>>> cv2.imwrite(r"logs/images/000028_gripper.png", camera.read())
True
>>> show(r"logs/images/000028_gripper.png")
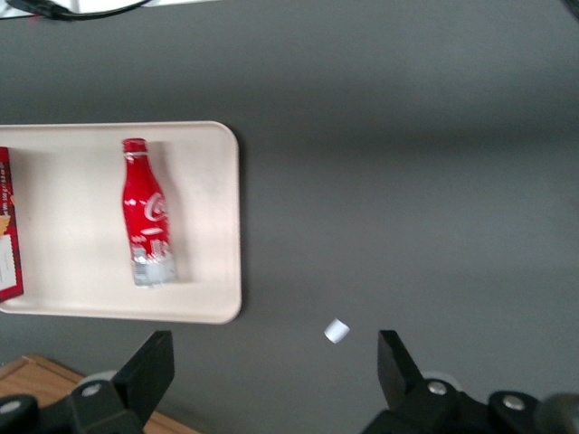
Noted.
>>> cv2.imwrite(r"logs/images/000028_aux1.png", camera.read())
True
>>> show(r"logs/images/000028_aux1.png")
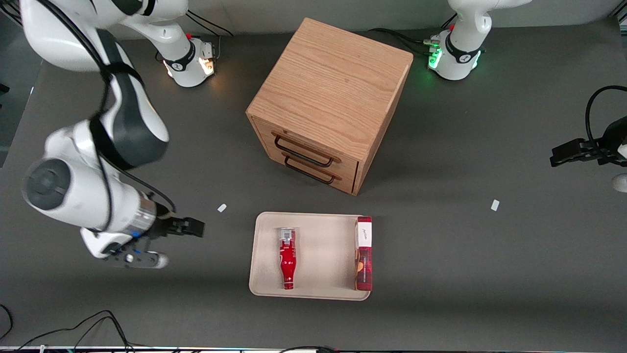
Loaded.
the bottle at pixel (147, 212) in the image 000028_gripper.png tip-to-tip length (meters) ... 0.192
